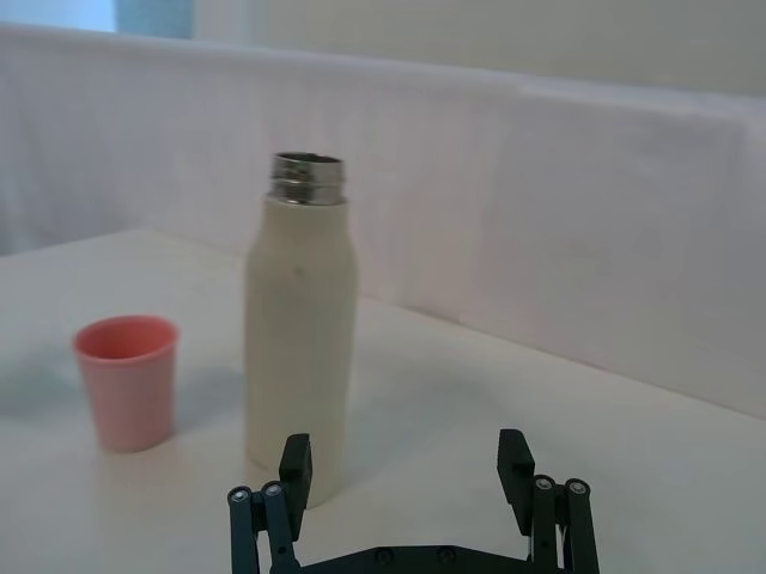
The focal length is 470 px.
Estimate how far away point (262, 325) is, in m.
0.261
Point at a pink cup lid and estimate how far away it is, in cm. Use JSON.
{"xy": [126, 378], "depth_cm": 31.0}
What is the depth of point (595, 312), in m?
0.523
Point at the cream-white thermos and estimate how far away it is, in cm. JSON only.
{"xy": [301, 329], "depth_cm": 25.9}
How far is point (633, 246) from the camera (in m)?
0.483
